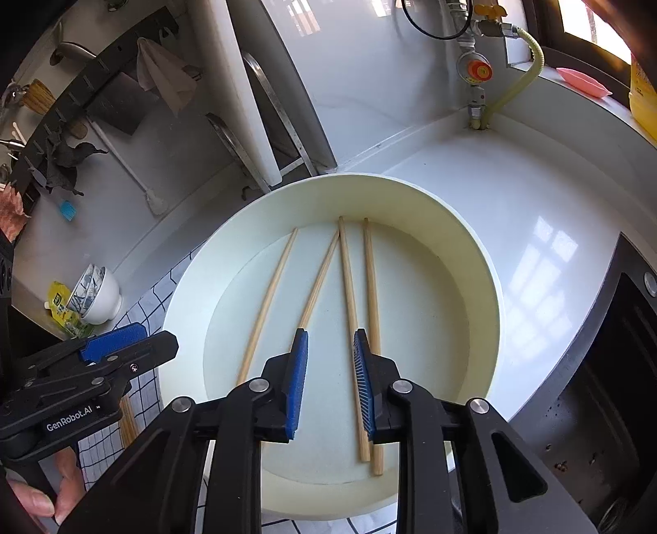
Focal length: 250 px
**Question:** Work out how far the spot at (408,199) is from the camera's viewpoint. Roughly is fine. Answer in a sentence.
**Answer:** I'd say 8 inches.

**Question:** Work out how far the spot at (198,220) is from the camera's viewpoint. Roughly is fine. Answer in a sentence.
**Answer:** I'd say 18 inches.

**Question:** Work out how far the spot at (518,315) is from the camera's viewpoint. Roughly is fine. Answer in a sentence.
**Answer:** I'd say 7 inches.

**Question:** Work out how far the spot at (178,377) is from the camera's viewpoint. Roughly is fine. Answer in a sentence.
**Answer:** I'd say 8 inches.

